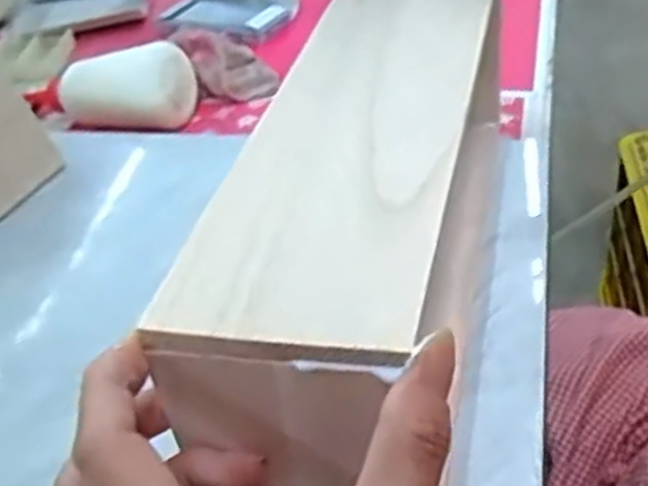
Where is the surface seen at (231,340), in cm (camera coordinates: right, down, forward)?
(-2.8, 3.0, 24.8)

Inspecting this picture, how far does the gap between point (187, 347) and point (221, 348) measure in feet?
0.04

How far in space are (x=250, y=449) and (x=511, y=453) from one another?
0.13 m

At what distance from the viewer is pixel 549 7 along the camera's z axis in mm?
748

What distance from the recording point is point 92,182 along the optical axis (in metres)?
0.57

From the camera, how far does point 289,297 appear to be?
0.26 meters

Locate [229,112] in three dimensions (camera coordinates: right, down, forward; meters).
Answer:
(-0.075, -0.105, 0.665)

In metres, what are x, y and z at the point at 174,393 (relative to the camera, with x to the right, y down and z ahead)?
(-0.050, 0.050, 0.274)

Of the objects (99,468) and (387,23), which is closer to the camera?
(99,468)

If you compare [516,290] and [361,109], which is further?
[516,290]

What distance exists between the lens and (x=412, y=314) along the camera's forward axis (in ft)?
0.81

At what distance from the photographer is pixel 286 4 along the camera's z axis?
0.78m

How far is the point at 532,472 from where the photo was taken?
13.44 inches

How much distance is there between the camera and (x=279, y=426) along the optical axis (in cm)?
26.8

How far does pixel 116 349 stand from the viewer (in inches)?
9.94

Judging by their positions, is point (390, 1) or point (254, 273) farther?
point (390, 1)

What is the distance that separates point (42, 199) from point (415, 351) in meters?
0.39

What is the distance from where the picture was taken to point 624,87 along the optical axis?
6.849 ft

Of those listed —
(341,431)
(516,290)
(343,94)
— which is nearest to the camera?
(341,431)

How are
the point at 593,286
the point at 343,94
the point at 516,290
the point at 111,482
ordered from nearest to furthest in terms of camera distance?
the point at 111,482, the point at 343,94, the point at 516,290, the point at 593,286

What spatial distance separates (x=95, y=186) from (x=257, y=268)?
1.065 ft

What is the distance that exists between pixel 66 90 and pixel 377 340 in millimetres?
509

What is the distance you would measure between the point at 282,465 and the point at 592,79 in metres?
2.00
